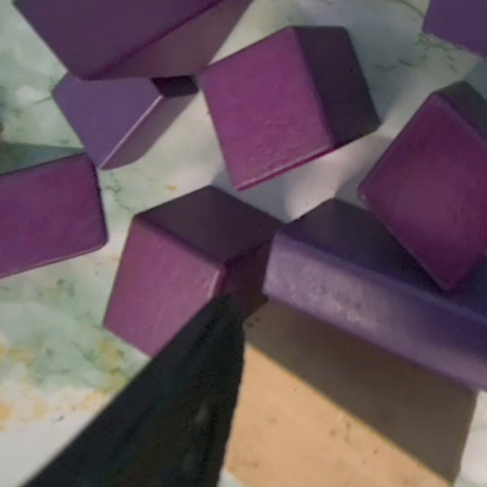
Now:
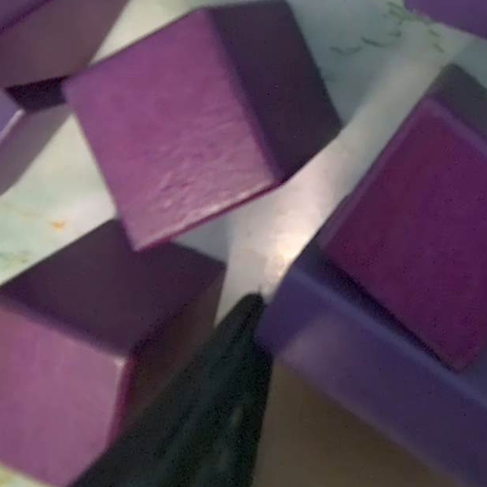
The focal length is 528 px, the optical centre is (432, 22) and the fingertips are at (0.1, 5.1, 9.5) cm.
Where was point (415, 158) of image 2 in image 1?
[423, 135]
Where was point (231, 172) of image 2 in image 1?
[302, 138]
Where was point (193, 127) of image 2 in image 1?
[279, 106]
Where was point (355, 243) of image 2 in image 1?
[380, 193]
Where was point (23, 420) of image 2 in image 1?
[146, 310]
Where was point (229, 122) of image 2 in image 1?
[303, 103]
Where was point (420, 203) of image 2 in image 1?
[424, 167]
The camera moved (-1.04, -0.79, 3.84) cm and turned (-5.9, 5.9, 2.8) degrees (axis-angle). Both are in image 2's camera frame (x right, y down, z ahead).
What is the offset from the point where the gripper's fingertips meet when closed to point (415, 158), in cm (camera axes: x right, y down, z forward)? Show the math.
Match in image 1: (423, 135)
Lens distortion: small
With the camera's turn undone = (423, 135) rotated by (5.9, -5.9, -2.8) degrees = (373, 81)
Disparity in y = 81 - 158 = -77 px
Pixels from centre = 81 - 22 = 59 px
Depth = (focal length * move down - pixels from centre * move ahead) / disparity = (528 * (-0.79) - 59 * 3.84) / (-77) = (-417.12 - 226.56) / (-77) = -643.68 / (-77) = 8.4 cm
Right of the camera ~ -0.3 cm
Down from the camera ~ 2.0 cm
From the fingertips = (right, down, depth) - fingertips = (-0.3, 2.0, 8.4) - (0.1, 5.1, 9.5) = (-0.4, -3.1, -1.1) cm
Between the fingers? no
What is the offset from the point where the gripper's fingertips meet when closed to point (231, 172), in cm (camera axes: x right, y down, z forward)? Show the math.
Match in image 1: (302, 138)
Lens distortion: small
With the camera's turn undone = (302, 138) rotated by (5.9, -5.9, -2.8) degrees = (250, 92)
Disparity in y = 92 - 172 = -80 px
Pixels from centre = 92 - 22 = 70 px
Depth = (focal length * move down - pixels from centre * move ahead) / disparity = (528 * (-0.79) - 70 * 3.84) / (-80) = (-417.12 - 268.8) / (-80) = -685.92 / (-80) = 8.6 cm
Right of the camera = (x - centre x) * depth / focal length = (231 - 432) * 8.6 / 528 = -3.3 cm
Down from the camera = (y - centre y) * depth / focal length = (172 - 22) * 8.6 / 528 = 2.4 cm
From the fingertips = (right, down, depth) - fingertips = (-3.3, 2.4, 8.6) - (0.1, 5.1, 9.5) = (-3.4, -2.7, -0.9) cm
Between the fingers? no
